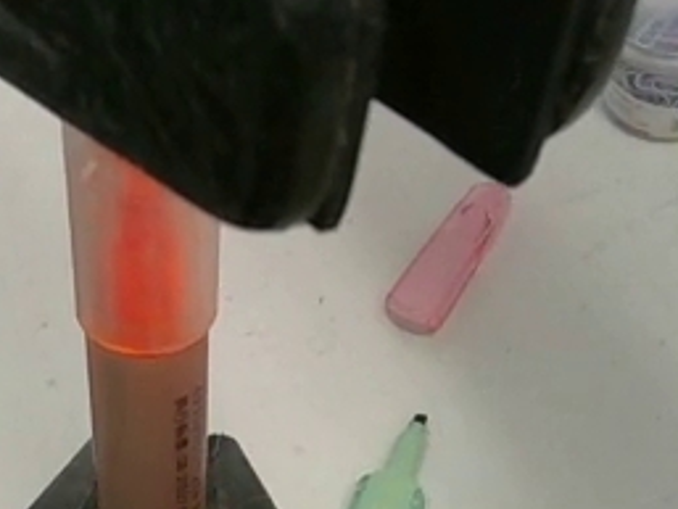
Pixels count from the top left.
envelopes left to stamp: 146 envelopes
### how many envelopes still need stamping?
there are 146 envelopes left to stamp.

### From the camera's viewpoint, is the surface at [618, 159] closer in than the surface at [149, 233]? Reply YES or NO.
NO

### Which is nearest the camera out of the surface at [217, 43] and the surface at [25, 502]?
the surface at [217, 43]

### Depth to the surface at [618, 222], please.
486mm

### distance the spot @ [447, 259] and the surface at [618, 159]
101mm

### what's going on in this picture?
black gripper parts hang over a whitish surface with an upright orange marker, a pink see-through piece, part of a green marker and a whitish container in the corner.

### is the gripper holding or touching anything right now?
it's hard to tell, since a black jaw covers the top of the orange marker but there's no clear grip on it.

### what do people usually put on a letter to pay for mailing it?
a postage stamp

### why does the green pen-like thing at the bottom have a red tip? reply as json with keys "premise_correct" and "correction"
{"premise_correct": false, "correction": "the tip of the green pen-like thing is black, not red"}

